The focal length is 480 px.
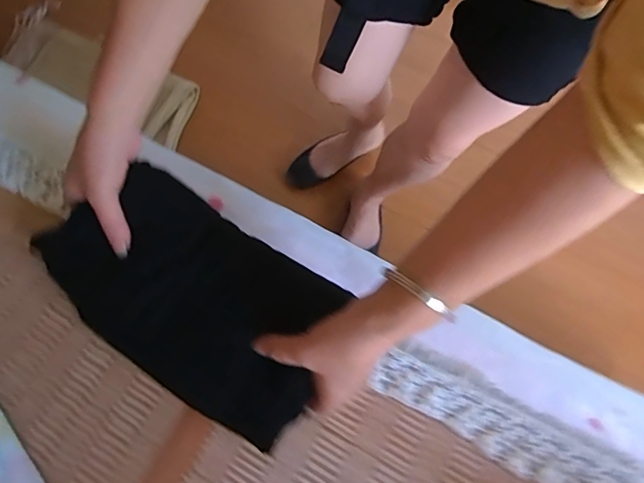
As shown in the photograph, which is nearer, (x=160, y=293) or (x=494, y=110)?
(x=160, y=293)

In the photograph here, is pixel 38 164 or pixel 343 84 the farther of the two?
pixel 343 84

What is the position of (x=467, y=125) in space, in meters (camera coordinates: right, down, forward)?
(0.178, -0.144, 0.606)

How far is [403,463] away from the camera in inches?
16.45

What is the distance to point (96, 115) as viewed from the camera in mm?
366

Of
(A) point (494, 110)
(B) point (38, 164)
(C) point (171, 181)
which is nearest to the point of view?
(C) point (171, 181)

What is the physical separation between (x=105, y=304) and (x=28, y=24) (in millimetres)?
1124

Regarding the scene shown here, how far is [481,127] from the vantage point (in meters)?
0.603

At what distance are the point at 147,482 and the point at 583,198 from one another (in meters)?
0.376

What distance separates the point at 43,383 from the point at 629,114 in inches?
18.25

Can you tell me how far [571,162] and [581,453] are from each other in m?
0.287

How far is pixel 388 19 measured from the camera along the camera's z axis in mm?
551

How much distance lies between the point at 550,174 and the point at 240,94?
2.090 ft

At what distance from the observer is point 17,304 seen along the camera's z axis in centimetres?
42.3

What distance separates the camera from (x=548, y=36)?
530mm

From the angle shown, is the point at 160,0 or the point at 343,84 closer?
the point at 160,0

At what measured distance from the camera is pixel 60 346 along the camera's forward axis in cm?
41.2

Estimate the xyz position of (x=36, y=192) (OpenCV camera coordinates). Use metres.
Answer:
(-0.296, -0.052, 0.470)

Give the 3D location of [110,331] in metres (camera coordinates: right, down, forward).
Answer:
(-0.188, 0.080, 0.406)

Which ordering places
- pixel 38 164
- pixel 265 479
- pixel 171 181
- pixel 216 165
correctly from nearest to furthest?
pixel 265 479
pixel 171 181
pixel 38 164
pixel 216 165

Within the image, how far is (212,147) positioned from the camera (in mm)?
845

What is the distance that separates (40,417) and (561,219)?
429 millimetres

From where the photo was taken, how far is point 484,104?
0.579 metres
